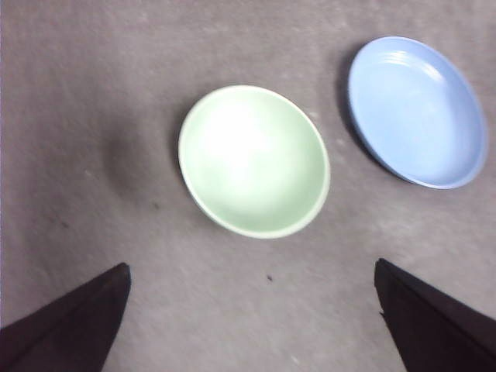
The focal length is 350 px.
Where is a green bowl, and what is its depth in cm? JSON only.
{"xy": [253, 160], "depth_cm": 35.5}
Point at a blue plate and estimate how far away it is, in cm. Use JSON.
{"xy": [419, 120], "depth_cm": 44.9}
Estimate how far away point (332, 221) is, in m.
0.375
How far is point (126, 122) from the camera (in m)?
0.330
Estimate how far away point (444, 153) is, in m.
0.446
